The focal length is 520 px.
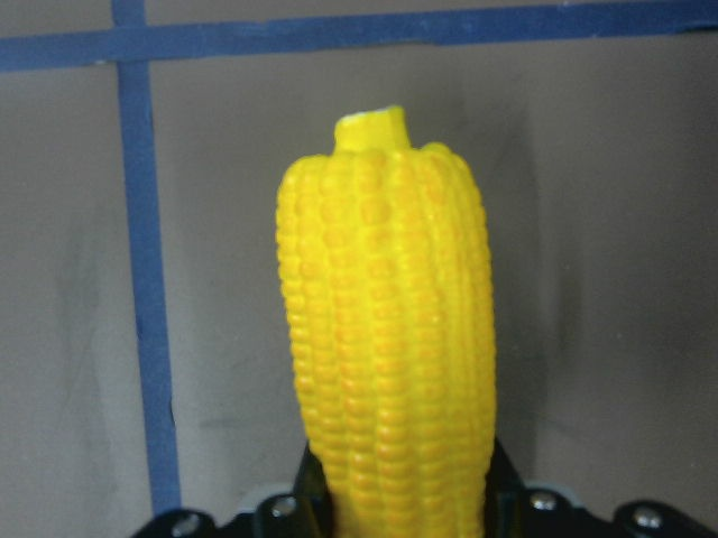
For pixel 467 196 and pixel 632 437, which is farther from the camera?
pixel 632 437

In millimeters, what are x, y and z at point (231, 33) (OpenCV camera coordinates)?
(-39, -71, 155)

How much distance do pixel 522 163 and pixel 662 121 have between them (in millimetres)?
43

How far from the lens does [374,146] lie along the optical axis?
118mm

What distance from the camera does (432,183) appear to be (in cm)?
11.2

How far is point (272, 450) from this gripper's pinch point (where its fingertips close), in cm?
4.2

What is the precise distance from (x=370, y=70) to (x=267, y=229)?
0.188 ft

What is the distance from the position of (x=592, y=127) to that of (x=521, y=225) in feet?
0.118

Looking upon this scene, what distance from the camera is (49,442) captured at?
6.73 inches

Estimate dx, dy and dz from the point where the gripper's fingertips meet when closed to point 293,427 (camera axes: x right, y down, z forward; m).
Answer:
(-0.034, -0.007, 0.008)

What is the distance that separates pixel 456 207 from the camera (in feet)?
0.371

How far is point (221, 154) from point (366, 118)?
0.193 ft

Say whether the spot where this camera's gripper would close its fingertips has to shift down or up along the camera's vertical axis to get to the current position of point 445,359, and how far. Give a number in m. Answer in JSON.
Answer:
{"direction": "up", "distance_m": 0.039}

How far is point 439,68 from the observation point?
15.5cm

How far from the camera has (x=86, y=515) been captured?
0.173 metres

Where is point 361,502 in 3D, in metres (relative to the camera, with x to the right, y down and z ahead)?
(0.000, 0.052, 0.117)

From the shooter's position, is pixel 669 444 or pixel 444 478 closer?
pixel 444 478

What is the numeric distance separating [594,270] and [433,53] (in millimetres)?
82

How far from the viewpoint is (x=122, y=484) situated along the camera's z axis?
6.77 inches

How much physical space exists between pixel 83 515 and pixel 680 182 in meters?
0.219

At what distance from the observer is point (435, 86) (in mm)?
156

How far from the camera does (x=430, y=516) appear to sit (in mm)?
117

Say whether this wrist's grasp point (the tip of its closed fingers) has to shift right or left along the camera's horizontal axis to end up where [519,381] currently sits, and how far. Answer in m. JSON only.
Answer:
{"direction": "right", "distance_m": 0.038}

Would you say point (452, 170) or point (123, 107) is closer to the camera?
point (452, 170)

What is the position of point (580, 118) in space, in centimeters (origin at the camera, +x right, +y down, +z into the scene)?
(6.6, -4.6, 15.6)
